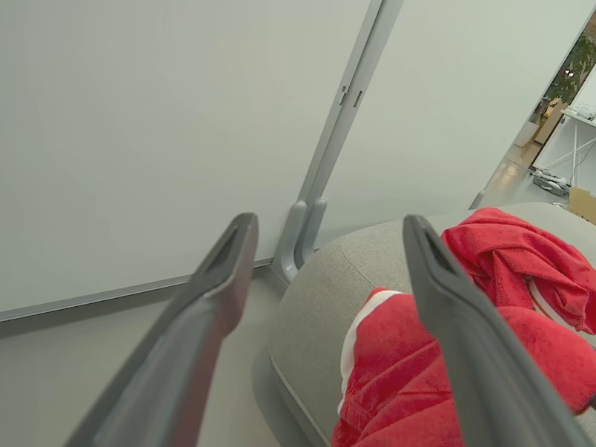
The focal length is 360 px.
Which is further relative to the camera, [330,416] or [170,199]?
[170,199]

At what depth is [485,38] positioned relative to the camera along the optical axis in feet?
2.789

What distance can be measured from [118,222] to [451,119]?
34.16 inches

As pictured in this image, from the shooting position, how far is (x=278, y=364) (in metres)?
0.570

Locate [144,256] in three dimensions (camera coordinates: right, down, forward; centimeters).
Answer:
(-26.2, 5.7, 64.0)

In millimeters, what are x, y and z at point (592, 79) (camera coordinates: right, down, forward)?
(2727, -1330, 3052)

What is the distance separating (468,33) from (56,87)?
0.834 metres

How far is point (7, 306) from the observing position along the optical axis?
21.36 inches

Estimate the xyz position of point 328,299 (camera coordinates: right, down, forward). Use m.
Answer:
(0.043, 0.101, 0.491)

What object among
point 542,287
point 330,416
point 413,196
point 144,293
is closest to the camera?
point 542,287

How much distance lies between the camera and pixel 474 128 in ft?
3.592

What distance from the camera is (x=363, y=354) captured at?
0.933ft

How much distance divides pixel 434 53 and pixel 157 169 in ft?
2.093

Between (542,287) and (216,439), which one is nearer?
(542,287)

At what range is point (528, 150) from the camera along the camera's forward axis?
4066 mm

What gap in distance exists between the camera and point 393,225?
60.3 centimetres

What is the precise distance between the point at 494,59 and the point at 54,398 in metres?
1.201

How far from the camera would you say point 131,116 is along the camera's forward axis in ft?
1.596

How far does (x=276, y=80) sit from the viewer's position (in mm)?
586

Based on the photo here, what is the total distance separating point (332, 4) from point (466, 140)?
738 millimetres

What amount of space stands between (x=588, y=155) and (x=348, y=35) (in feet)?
11.839

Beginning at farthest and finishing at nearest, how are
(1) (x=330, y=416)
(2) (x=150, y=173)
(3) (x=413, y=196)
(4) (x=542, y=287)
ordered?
1. (3) (x=413, y=196)
2. (2) (x=150, y=173)
3. (1) (x=330, y=416)
4. (4) (x=542, y=287)

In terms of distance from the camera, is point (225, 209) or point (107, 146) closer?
point (107, 146)
